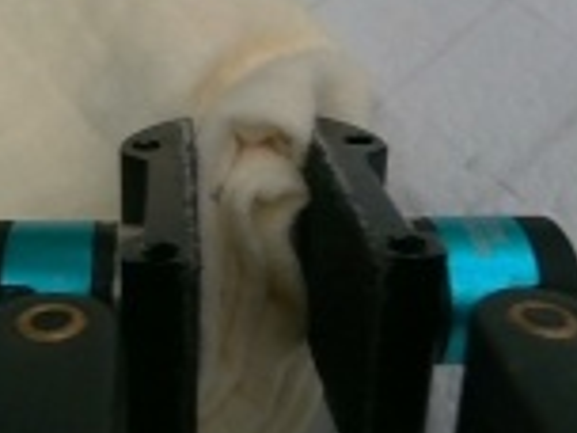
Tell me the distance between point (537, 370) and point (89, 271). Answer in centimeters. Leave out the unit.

3.8

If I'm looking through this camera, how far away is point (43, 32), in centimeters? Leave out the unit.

11.3

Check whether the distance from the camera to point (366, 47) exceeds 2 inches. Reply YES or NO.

YES

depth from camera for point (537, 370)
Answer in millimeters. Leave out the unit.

65

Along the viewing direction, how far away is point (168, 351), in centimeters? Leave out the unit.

7.2

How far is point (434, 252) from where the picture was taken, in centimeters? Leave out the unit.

7.4

